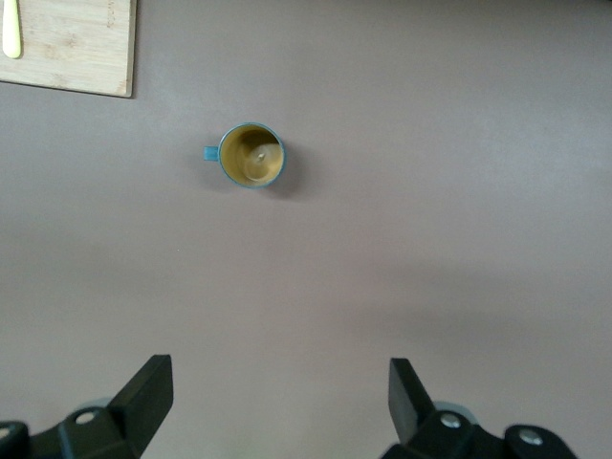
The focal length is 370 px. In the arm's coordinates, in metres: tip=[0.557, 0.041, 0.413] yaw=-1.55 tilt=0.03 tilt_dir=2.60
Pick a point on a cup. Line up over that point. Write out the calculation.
Cup: pixel (251, 155)
Where the gripper would land: (303, 231)
Offset right in the image ≈ -0.076 m
Offset up in the image ≈ 0.116 m
Image right, in the arm's axes = (cos(yaw), sin(yaw)) = (cos(-1.55), sin(-1.55)) = (0.021, -1.000)
Image up, in the arm's axes = (-sin(yaw), cos(yaw)) = (1.000, 0.021)
Move = offset right × image right + offset up × image up = -0.076 × (0.021, -1.000) + 0.116 × (1.000, 0.021) = (0.114, 0.078) m
Target = tip + move = (0.557, 0.041) + (0.114, 0.078) = (0.671, 0.119) m
Distance to move = √(0.114² + 0.078²) = 0.138 m
Lined up to begin with (within 0.02 m)? 0.138 ≥ 0.02, so no
